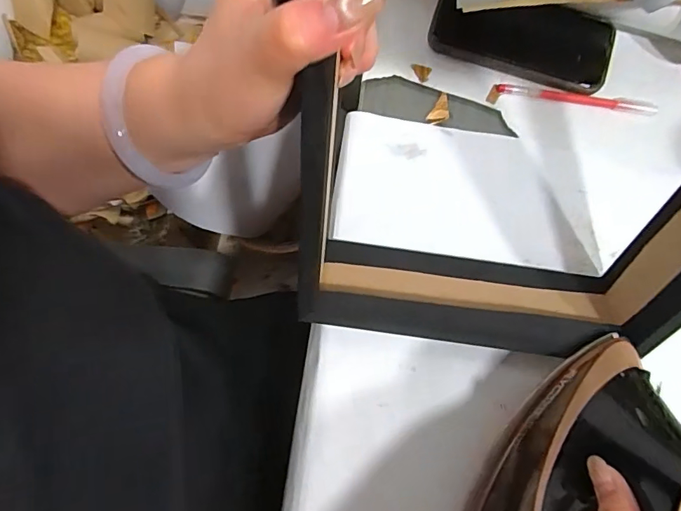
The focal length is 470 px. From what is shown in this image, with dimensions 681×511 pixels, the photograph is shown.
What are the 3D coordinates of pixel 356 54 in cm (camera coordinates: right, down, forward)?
(0.8, -9.7, 23.0)

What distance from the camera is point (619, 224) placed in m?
0.416

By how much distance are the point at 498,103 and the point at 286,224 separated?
0.555 metres

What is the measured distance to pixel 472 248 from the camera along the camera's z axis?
0.398 m

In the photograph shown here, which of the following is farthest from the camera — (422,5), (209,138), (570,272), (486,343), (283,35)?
(422,5)

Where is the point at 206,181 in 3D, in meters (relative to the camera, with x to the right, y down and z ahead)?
(-0.204, -0.112, 0.718)

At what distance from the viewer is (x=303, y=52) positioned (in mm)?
175

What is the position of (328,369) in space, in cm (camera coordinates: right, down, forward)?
(-1.0, 9.1, 37.9)

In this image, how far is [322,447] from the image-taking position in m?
0.366

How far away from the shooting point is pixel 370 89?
0.435m

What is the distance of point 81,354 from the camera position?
8.53 inches

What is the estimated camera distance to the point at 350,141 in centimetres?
42.5

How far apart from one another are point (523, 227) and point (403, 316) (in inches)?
5.70

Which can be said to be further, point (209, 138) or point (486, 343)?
point (486, 343)

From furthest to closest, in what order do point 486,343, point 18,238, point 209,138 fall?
point 486,343, point 209,138, point 18,238

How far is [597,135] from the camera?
0.427 meters

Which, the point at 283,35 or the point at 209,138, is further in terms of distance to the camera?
the point at 209,138

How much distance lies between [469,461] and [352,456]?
8.9cm

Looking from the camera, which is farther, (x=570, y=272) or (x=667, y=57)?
(x=667, y=57)

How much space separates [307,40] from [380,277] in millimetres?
228

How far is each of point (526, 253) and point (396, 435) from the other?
0.184m

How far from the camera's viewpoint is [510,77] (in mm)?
432
